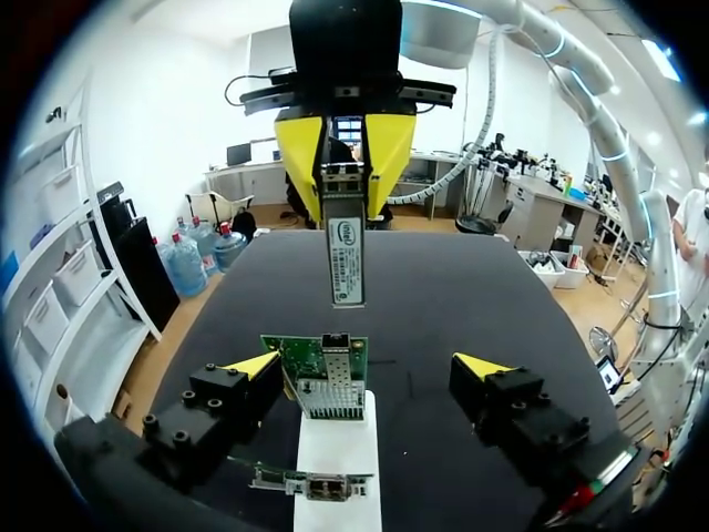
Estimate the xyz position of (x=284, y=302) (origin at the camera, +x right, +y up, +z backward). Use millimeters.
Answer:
(-135, -51, -369)

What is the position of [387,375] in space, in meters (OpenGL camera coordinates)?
(0.026, -0.127, -0.265)

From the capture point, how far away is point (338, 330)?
324mm

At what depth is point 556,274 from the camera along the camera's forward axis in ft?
4.658

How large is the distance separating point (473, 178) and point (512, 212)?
2.415 feet

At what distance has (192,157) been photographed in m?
1.730

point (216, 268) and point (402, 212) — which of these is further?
point (402, 212)

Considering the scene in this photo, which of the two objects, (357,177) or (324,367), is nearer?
(357,177)

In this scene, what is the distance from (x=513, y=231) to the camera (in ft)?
5.416

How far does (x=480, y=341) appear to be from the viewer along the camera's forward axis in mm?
303

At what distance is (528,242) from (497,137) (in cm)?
100.2

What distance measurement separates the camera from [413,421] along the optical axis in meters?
0.213

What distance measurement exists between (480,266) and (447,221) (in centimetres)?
237.6

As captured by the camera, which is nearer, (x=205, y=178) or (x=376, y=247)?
(x=376, y=247)

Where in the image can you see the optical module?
[346,258]

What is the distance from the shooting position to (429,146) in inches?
94.59

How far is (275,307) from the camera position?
0.356 metres

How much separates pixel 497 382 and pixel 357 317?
289 millimetres
